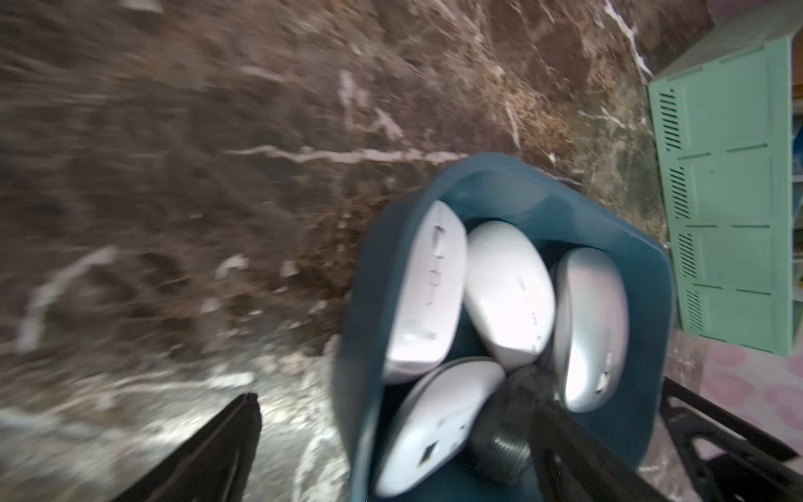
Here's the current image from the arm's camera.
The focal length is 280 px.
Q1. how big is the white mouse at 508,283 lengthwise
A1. about 3.7 inches

